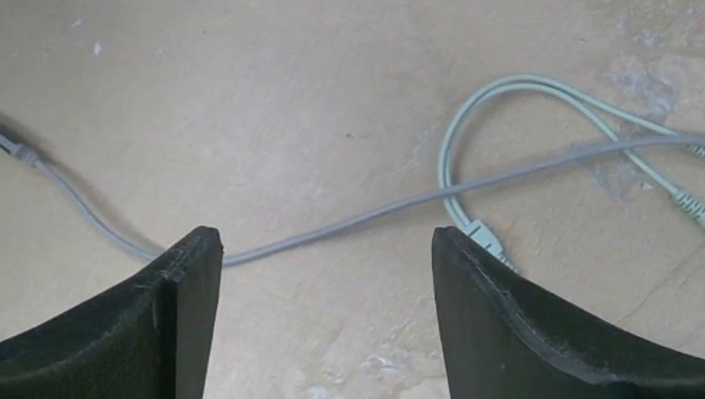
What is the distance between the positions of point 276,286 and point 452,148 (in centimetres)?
10.8

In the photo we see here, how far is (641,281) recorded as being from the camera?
272 mm

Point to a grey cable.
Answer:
(359, 219)

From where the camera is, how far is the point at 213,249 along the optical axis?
0.455ft

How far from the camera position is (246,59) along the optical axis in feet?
1.046

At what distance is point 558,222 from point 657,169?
0.048 metres

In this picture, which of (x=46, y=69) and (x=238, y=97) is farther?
(x=46, y=69)

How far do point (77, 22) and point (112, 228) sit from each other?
12.0 cm

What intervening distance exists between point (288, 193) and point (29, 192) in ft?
0.490

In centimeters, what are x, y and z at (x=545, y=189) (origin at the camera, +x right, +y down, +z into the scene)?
(8.7, -0.5, 28.4)

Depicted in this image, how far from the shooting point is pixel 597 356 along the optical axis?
75mm

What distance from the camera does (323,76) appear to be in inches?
12.18

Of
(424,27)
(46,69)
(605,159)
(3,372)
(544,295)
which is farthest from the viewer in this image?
(46,69)

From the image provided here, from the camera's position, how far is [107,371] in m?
0.075

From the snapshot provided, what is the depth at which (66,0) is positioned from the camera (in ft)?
1.129

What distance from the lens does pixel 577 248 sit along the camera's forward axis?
278 millimetres

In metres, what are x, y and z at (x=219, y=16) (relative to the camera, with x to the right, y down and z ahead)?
(-0.071, -0.097, 0.324)

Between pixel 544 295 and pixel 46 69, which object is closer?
pixel 544 295
